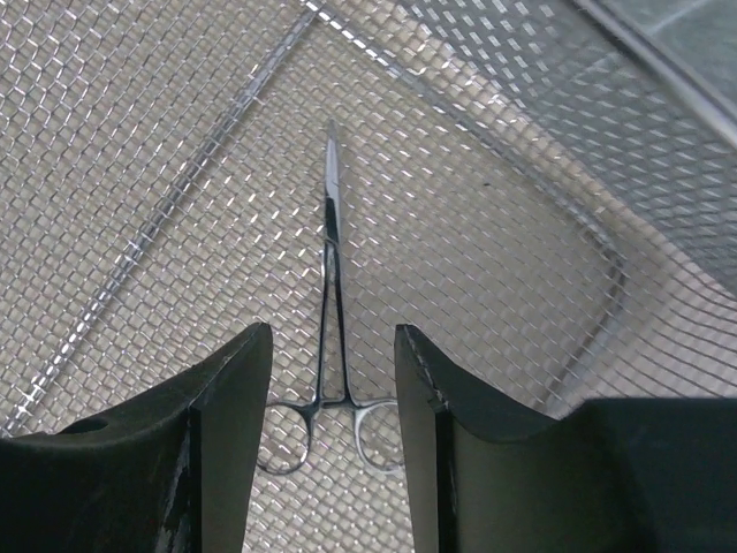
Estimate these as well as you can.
which farther the spot at (661, 66) or the spot at (714, 61): spot at (714, 61)
the spot at (662, 335) camera distance (millimetres): 190
the spot at (175, 177) depth (from camera) (millimetres): 173
